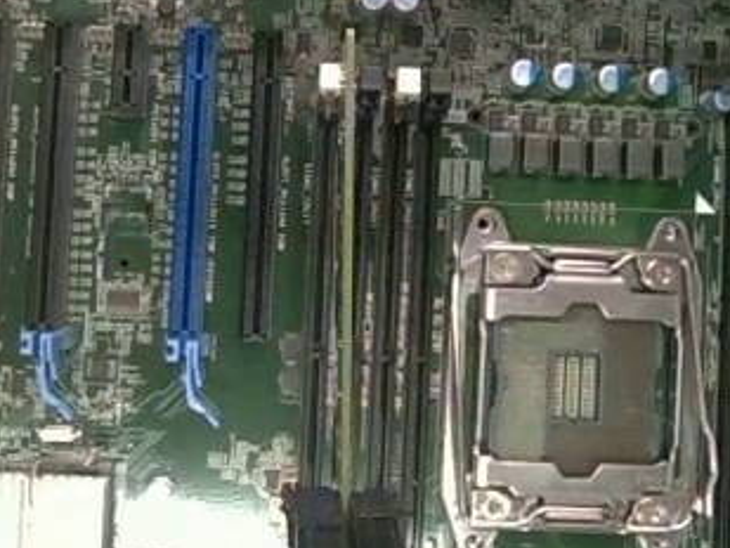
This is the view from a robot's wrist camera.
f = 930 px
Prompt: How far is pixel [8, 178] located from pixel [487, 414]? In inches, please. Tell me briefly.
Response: About 6.3 in, straight-line.

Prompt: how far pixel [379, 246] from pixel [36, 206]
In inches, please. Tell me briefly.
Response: About 4.1 in apart.

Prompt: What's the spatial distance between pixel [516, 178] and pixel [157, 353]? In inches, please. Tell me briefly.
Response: ~4.7 in

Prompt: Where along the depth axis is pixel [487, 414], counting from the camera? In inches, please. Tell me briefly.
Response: Roughly 11.2 in from the viewpoint.

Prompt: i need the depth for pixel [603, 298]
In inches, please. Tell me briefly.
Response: Maybe 11.1 in.

